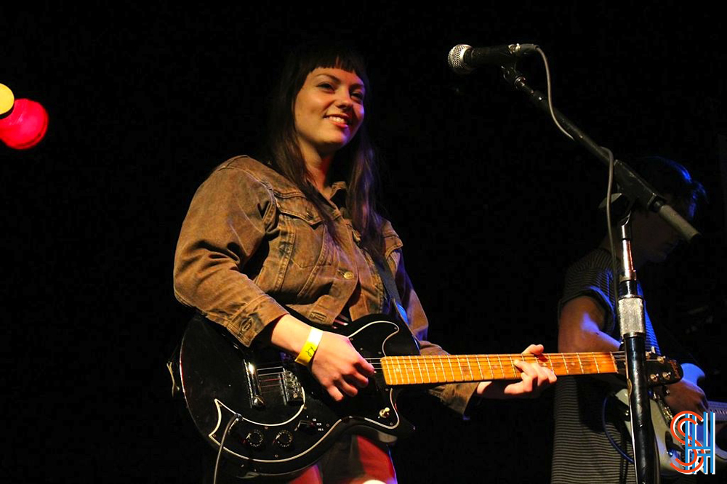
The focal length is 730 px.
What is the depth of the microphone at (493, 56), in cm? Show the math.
Edge pixels: (448, 54), (538, 53)
Actual size parallel to the image plane: about 27.8 cm
Size in pixels = sqrt((538 - 448)^2 + (54 - 53)^2) = 90 px
Distance = focal length * actual size / size in pixels = 730 * 27.8 / 90 = 225.5 cm
